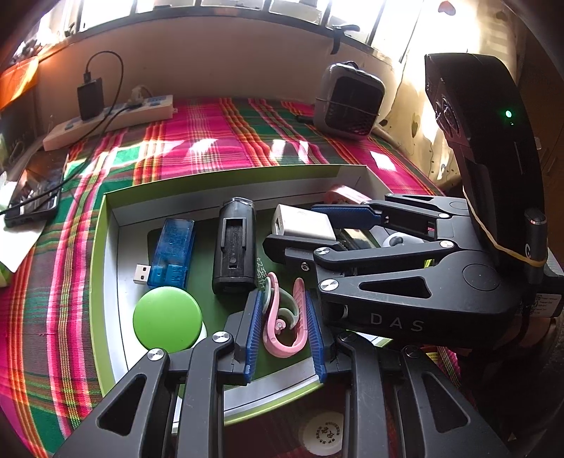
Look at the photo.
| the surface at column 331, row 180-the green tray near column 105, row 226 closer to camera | the green tray near column 105, row 226 |
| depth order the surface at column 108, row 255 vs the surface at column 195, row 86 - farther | the surface at column 195, row 86 |
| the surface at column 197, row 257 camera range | 141 mm |
